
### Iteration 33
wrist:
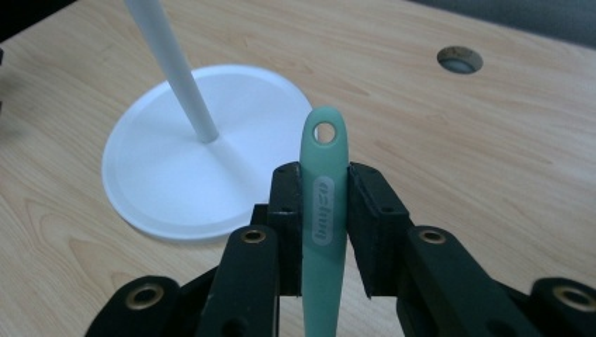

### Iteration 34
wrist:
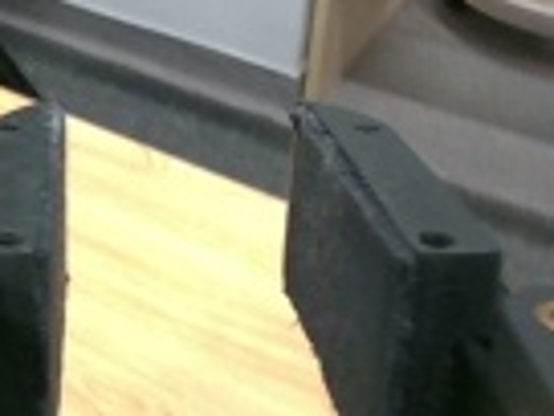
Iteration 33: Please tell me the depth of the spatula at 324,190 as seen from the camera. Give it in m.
0.104 metres

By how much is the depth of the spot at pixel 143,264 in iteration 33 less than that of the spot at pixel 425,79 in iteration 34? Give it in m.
1.627 metres

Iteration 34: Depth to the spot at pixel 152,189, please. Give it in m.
0.594 metres

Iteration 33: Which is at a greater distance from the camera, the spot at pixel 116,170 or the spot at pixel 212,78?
The spot at pixel 212,78

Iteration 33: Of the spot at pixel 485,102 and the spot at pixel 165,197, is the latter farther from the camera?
No

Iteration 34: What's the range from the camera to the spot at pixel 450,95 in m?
1.824 metres

